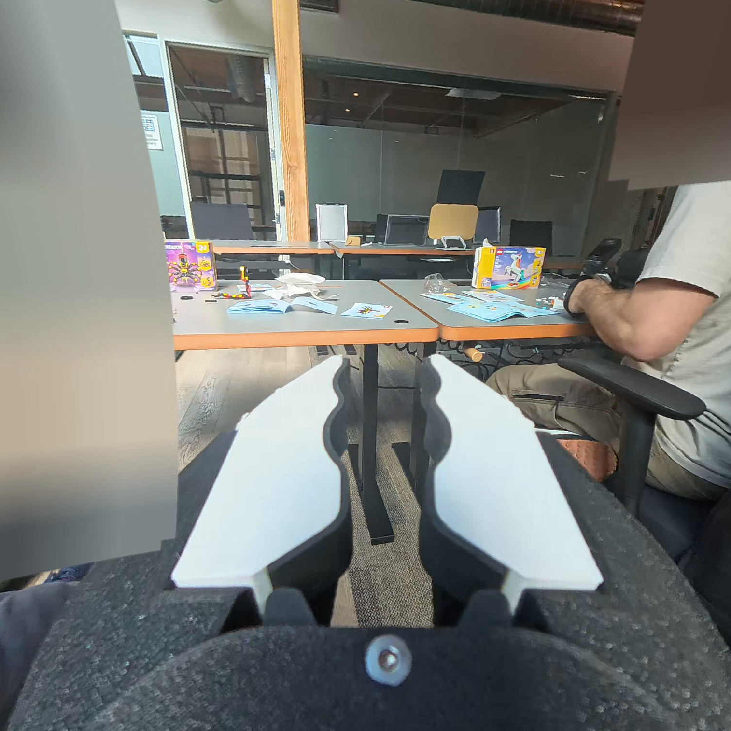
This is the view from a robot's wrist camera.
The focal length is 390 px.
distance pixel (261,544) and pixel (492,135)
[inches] 218.5
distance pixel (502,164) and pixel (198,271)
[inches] 185.5
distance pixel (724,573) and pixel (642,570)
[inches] 28.4
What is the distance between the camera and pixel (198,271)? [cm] 119.6
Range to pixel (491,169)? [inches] 188.5
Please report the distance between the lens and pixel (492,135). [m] 4.668
